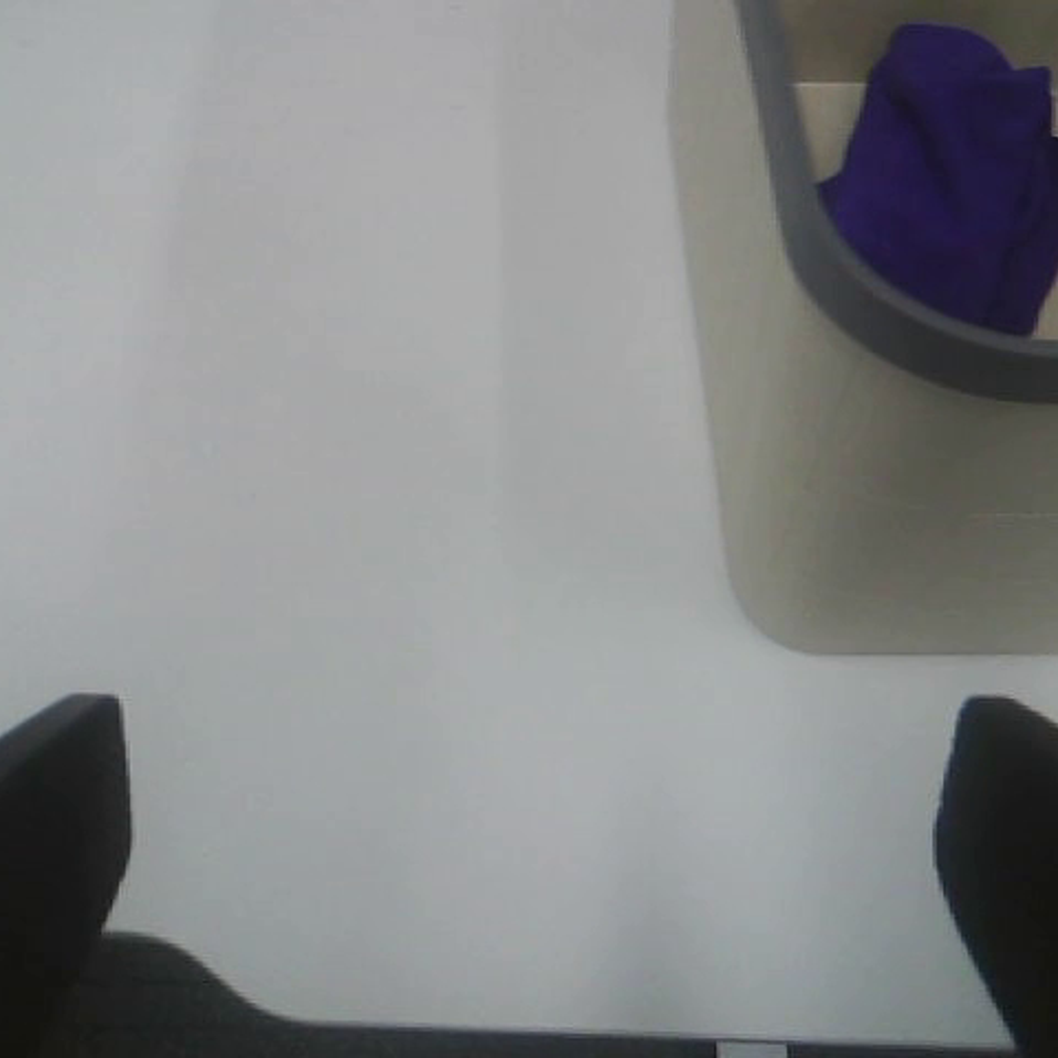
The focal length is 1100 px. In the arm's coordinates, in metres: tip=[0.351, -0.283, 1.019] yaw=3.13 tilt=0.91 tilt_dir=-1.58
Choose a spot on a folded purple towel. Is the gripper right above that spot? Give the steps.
Folded purple towel: pixel (957, 168)
Going straight down, the gripper lands at: (522, 1037)
Gap right in the image: about 0.178 m
Gap up in the image: about 0.316 m
Image right, in the arm's axes = (cos(yaw), sin(yaw)) = (cos(3.13), sin(3.13)) = (-1.000, 0.012)
Image up, in the arm's axes = (-sin(yaw), cos(yaw)) = (-0.012, -1.000)
Move = gap right * image right + gap up * image up = 0.178 * (-1.000, 0.012) + 0.316 * (-0.012, -1.000) = (-0.182, -0.314) m
Goal = tip + move = (0.351, -0.283) + (-0.182, -0.314) = (0.169, -0.597) m
Distance to move = sqrt((-0.182)^2 + (-0.314)^2) = 0.363 m
Lined up (within 0.02 m)? 0.363 >= 0.02, so no
